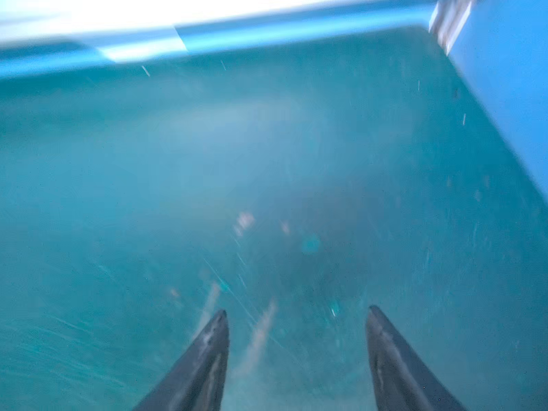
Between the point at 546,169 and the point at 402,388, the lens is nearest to the point at 402,388.
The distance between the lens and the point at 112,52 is 37.0 cm.
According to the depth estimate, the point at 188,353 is 7.5 cm from the camera.
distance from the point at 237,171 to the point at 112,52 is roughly 30.6 cm
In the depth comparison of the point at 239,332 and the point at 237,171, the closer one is the point at 239,332.
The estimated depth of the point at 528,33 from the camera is 22.1 cm.
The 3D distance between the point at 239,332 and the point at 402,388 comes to 15.7 cm.
